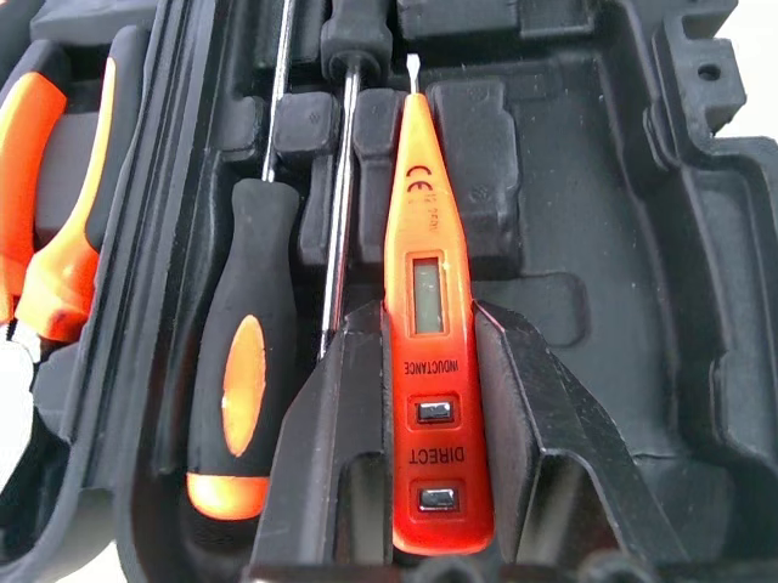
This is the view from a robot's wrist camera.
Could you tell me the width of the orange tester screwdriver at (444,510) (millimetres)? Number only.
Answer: 16
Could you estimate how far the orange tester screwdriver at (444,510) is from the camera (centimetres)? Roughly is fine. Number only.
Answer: 8
